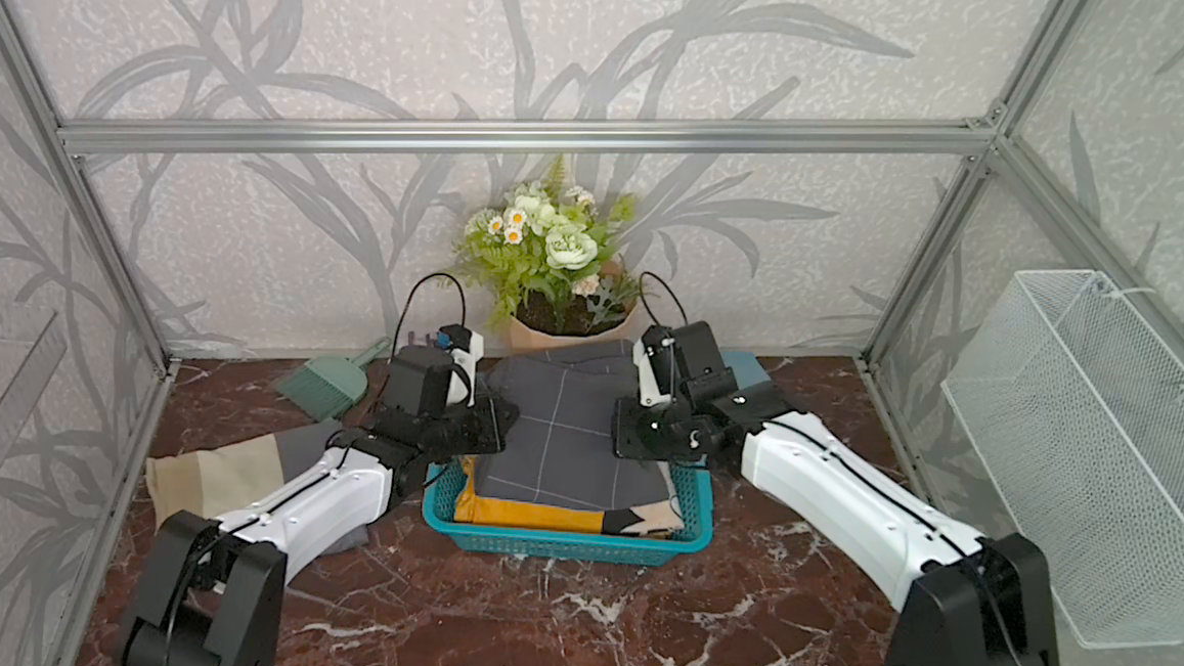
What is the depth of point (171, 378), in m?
1.230
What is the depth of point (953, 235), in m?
1.063
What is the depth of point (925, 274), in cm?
111.7
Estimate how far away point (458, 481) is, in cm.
99.7
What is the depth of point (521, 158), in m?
1.012
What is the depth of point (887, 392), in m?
1.241
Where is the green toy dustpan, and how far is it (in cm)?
(324, 388), 118.7 cm
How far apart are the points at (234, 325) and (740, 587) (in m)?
0.865
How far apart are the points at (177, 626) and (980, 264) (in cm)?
108.6
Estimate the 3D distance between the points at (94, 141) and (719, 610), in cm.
99.2
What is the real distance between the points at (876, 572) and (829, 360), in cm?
79.8
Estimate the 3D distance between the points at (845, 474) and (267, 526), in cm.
43.2
